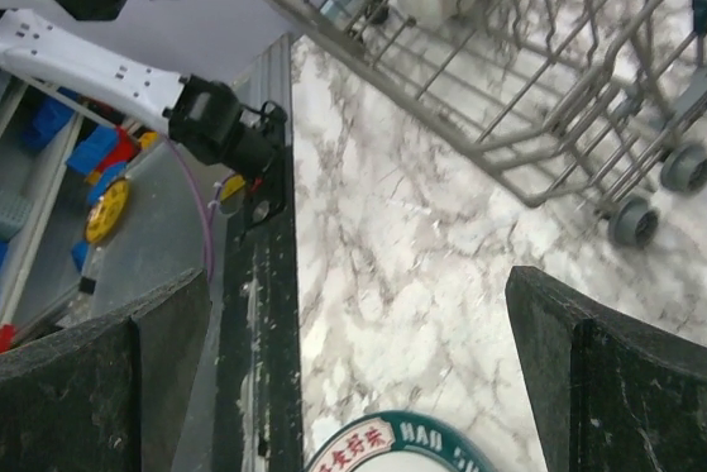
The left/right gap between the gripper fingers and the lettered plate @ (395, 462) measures 17 millimeters to the right.
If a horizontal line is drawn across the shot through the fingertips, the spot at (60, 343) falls below it.
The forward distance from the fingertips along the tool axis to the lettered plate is 9 millimeters.
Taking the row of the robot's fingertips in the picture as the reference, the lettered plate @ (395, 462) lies below it.
